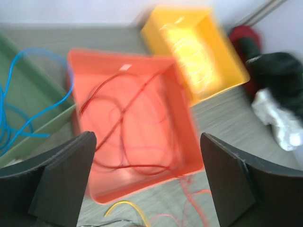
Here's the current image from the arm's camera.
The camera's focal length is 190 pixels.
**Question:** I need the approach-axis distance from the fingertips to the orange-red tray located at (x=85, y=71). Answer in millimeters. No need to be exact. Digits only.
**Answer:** 159

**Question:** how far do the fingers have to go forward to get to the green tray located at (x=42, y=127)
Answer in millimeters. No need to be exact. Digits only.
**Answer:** 35

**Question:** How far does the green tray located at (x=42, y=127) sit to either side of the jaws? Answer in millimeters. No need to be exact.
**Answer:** 113 left

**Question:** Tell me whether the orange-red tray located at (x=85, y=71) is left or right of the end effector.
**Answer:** left

